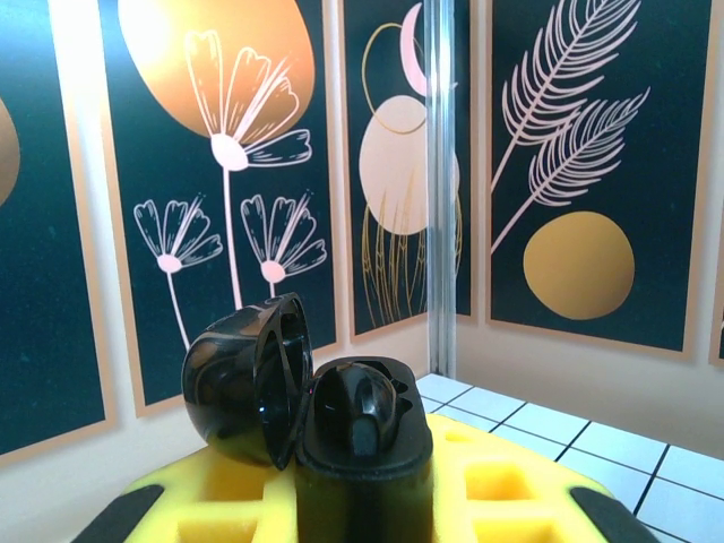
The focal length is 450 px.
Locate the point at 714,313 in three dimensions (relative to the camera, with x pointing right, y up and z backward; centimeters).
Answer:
(49.3, -5.5, -61.6)

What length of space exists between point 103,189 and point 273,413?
1.637 feet

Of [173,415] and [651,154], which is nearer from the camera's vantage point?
[173,415]

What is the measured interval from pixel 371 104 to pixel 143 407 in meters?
0.567

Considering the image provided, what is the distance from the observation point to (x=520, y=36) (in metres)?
0.744

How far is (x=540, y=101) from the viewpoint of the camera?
73.8cm

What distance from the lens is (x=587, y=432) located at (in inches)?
25.41

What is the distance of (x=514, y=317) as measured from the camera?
0.829 metres

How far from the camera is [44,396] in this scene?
0.452 meters

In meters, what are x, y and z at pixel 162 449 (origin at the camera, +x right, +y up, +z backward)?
(-0.241, -0.215, -0.543)

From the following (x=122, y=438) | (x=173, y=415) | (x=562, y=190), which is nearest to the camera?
(x=122, y=438)

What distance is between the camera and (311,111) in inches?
26.02

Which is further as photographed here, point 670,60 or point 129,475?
point 670,60

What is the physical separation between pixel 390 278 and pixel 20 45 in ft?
1.960

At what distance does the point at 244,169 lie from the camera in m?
0.591

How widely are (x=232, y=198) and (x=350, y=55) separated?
314mm

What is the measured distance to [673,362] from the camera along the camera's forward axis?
657mm

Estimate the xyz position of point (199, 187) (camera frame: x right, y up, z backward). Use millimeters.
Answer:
(-197, 107, -549)

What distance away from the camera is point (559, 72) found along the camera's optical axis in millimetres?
710

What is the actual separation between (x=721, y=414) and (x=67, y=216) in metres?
0.863

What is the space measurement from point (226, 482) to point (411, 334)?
2.734ft

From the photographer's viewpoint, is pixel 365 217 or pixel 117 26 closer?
pixel 117 26

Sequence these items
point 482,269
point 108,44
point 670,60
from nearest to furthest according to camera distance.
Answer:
point 108,44 → point 670,60 → point 482,269
